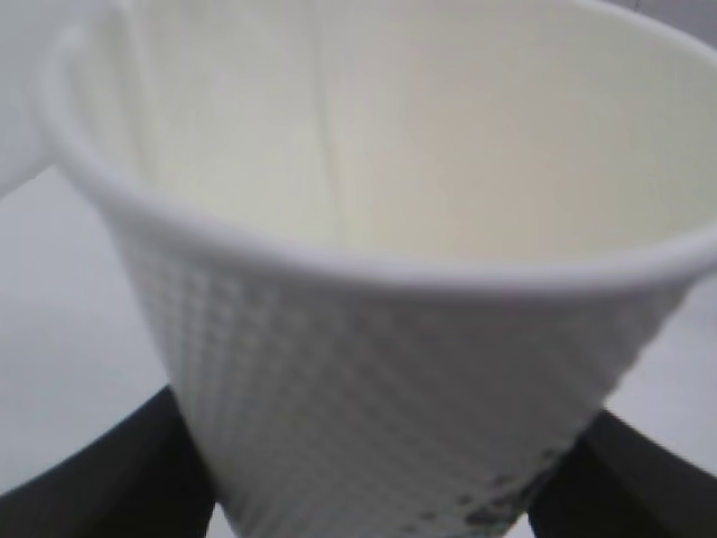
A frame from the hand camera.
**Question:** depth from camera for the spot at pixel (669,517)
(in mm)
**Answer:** 64 millimeters

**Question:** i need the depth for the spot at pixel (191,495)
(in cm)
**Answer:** 10 centimeters

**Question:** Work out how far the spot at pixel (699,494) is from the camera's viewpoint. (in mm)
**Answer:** 69 millimeters

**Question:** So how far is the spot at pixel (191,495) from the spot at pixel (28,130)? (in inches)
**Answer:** 19 inches

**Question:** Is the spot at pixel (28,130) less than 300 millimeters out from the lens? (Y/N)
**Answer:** N

